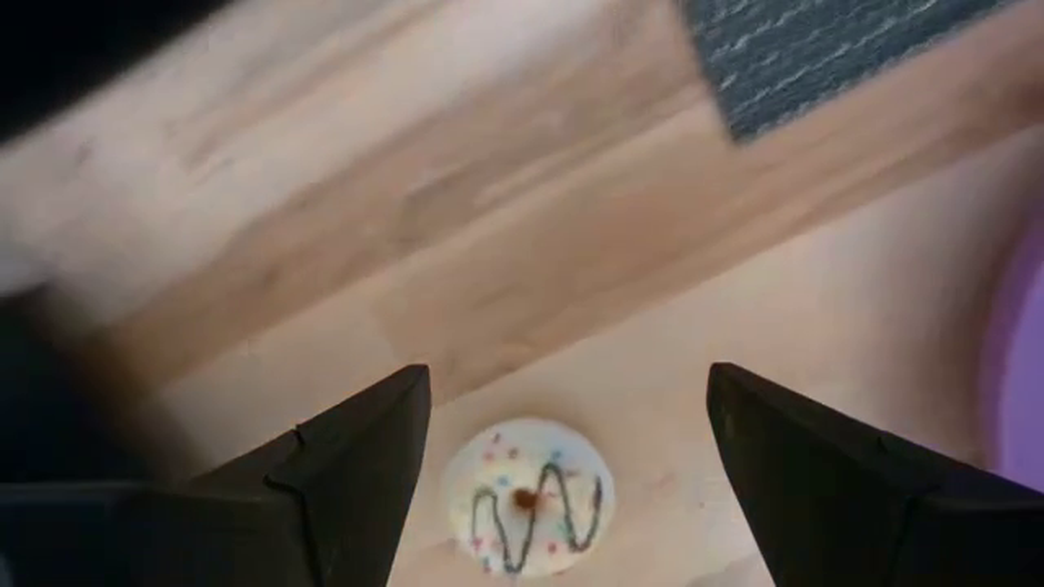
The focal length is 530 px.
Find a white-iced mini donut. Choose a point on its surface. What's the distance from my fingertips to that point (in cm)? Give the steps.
Where the fingertips would meet: pixel (574, 392), depth ≈ 11.0 cm
White-iced mini donut: pixel (530, 496), depth ≈ 17.4 cm
Forward = object depth - fingertip depth = 17.4 - 11.0 = 6.4 cm
Right of the fingertips ≈ -0.8 cm
Down from the fingertips ≈ 4.6 cm
Straight-line distance = √(forward² + right² + down²) = √(6.4² + (-0.8)² + 4.6²) = 7.9 cm
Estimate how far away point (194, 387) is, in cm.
16.5
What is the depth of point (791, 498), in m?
0.08
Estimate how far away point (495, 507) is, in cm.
17.6
